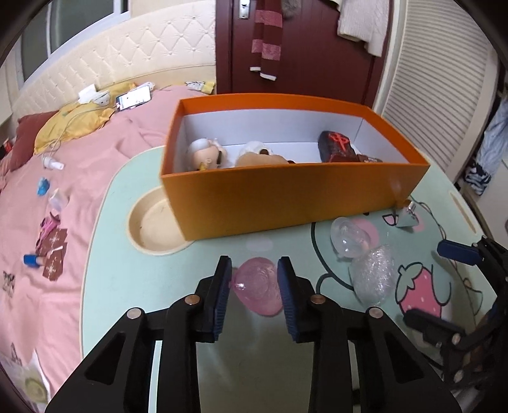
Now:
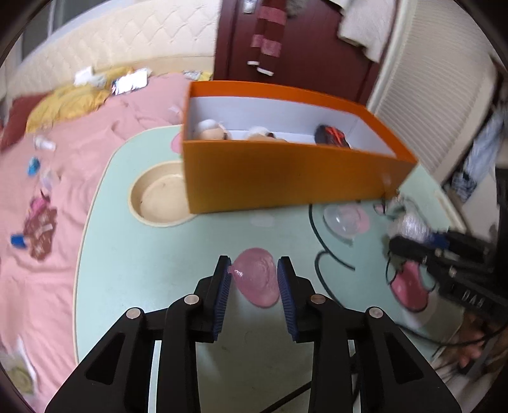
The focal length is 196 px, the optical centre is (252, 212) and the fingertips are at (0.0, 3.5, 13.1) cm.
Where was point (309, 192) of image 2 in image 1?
[309, 211]
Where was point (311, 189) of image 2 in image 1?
[312, 207]
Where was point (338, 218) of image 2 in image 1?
[343, 235]
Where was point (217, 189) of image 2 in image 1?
[210, 217]
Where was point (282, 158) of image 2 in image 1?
[274, 180]
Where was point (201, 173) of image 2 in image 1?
[191, 204]
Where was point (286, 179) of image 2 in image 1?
[285, 201]
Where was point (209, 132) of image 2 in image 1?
[202, 152]
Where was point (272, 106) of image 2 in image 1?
[270, 116]
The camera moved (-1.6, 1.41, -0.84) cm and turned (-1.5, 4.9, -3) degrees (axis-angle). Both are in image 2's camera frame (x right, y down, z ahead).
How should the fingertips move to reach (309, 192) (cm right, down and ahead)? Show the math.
Same point in image 1: (309, 211)
Lens distortion: small
Without the rotation = (309, 211) rotated by (1.5, -4.9, 3) degrees = (291, 208)
Disparity in x = 291 - 309 = -18 px
Pixels from centre = 291 - 252 = 39 px
Depth = (focal length · move right - pixels from centre · move ahead) / disparity = (196 · (-1.6) - 39 · (-0.84)) / (-18) = (-313.6 - (-32.76)) / (-18) = -280.84 / (-18) = 15.6 cm
Right of the camera ≈ 4.7 cm
Down from the camera ≈ -1.7 cm
Offset = (right, down, depth) - fingertips = (4.7, -1.7, 15.6) - (0.0, 3.5, 13.1) = (4.7, -5.2, 2.5) cm
Between the fingers? no
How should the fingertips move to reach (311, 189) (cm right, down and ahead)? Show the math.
Same point in image 1: (312, 207)
Lens distortion: small
Without the rotation = (312, 207) rotated by (1.5, -4.9, 3) degrees = (294, 205)
Disparity in x = 294 - 311 = -17 px
Pixels from centre = 294 - 252 = 42 px
Depth = (focal length · move right - pixels from centre · move ahead) / disparity = (196 · (-1.6) - 42 · (-0.84)) / (-17) = (-313.6 - (-35.28)) / (-17) = -278.32 / (-17) = 16.4 cm
Right of the camera ≈ 5.2 cm
Down from the camera ≈ -2.1 cm
Offset = (right, down, depth) - fingertips = (5.2, -2.1, 16.4) - (0.0, 3.5, 13.1) = (5.2, -5.6, 3.3) cm
Between the fingers? no
